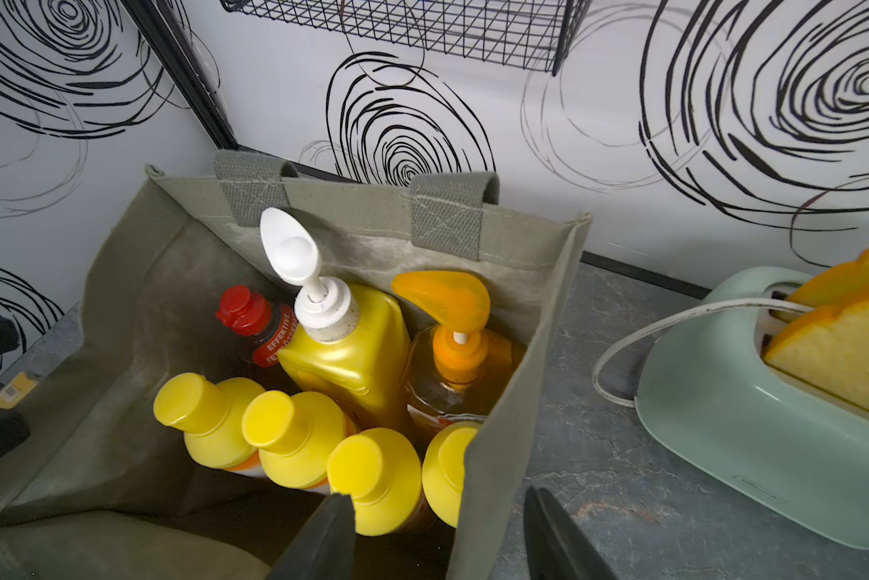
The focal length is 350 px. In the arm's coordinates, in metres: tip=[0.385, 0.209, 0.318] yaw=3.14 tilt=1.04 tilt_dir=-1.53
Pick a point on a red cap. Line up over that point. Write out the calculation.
Red cap: at (246, 311)
Spot straight below the gripper: (452, 528)
Gap right in the image ~ -0.141 m
Gap up in the image ~ 0.121 m
Image right, in the arm's axes = (cos(yaw), sin(yaw)) = (cos(3.14), sin(3.14)) = (-1.000, 0.002)
Image up, in the arm's axes = (-sin(yaw), cos(yaw)) = (-0.002, -1.000)
Move = gap right * image right + gap up * image up = -0.141 * (-1.000, 0.002) + 0.121 * (-0.002, -1.000) = (0.141, -0.121) m
Goal = tip + move = (0.385, 0.209) + (0.141, -0.121) = (0.526, 0.088) m
Distance to move = sqrt(0.141**2 + (-0.121)**2) = 0.186 m
Lined up to begin with (within 0.02 m)? 0.186 >= 0.02, so no
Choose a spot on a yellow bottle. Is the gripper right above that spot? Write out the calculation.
Yellow bottle: at (202, 407)
Spot straight below the gripper: (452, 528)
Gap right in the image ~ -0.137 m
Gap up in the image ~ 0.051 m
Image right, in the arm's axes = (cos(yaw), sin(yaw)) = (cos(3.14), sin(3.14)) = (-1.000, 0.002)
Image up, in the arm's axes = (-sin(yaw), cos(yaw)) = (-0.002, -1.000)
Move = gap right * image right + gap up * image up = -0.137 * (-1.000, 0.002) + 0.051 * (-0.002, -1.000) = (0.137, -0.051) m
Goal = tip + move = (0.385, 0.209) + (0.137, -0.051) = (0.522, 0.158) m
Distance to move = sqrt(0.137**2 + (-0.051)**2) = 0.146 m
Lined up (within 0.02 m)? 0.146 >= 0.02, so no
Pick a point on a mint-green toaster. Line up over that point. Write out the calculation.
Mint-green toaster: at (845, 472)
Spot straight below the gripper: (452, 528)
Gap right in the image ~ 0.276 m
Gap up in the image ~ 0.035 m
Image right, in the arm's axes = (cos(yaw), sin(yaw)) = (cos(3.14), sin(3.14)) = (-1.000, 0.002)
Image up, in the arm's axes = (-sin(yaw), cos(yaw)) = (-0.002, -1.000)
Move = gap right * image right + gap up * image up = 0.276 * (-1.000, 0.002) + 0.035 * (-0.002, -1.000) = (-0.276, -0.034) m
Goal = tip + move = (0.385, 0.209) + (-0.276, -0.034) = (0.109, 0.175) m
Distance to move = sqrt((-0.276)**2 + (-0.034)**2) = 0.278 m
Lined up to begin with (within 0.02 m)? 0.278 >= 0.02, so no
